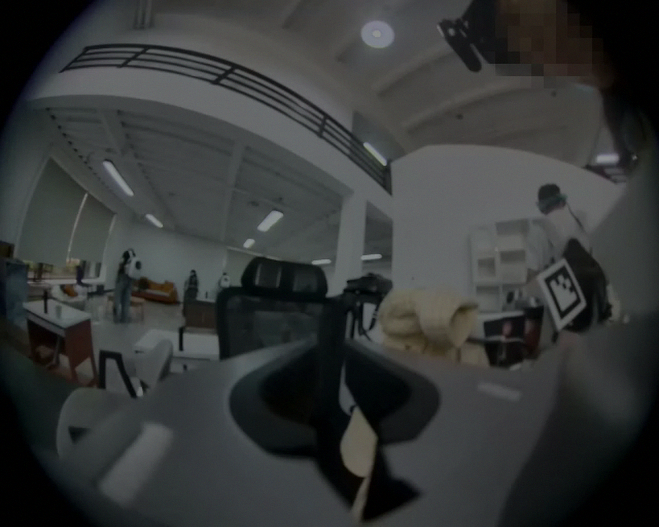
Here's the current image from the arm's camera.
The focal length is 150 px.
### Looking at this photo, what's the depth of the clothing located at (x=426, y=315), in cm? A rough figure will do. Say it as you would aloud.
eleven centimetres

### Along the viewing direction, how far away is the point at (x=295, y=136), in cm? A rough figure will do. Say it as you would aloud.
one hundred thirty-eight centimetres

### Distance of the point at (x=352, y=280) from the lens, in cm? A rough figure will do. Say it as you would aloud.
one hundred ten centimetres

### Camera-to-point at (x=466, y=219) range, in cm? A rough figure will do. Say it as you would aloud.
one hundred sixty-five centimetres

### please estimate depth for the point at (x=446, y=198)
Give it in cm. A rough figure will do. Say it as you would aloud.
one hundred ninety centimetres

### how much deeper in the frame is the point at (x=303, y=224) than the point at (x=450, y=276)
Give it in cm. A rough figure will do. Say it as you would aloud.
one hundred ninety-five centimetres

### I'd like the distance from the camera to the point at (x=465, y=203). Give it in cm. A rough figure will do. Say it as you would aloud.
one hundred sixty-seven centimetres

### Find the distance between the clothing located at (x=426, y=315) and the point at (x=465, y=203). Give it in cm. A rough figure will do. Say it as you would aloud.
two hundred fifty-four centimetres

